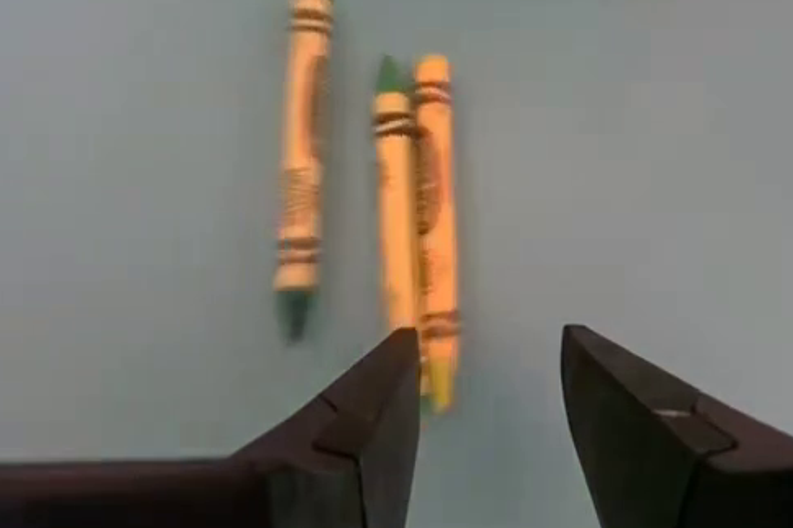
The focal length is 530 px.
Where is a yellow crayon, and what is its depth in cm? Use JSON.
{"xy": [439, 321], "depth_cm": 13.1}
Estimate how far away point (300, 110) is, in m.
0.138
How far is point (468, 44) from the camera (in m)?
0.153
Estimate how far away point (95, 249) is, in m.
0.127
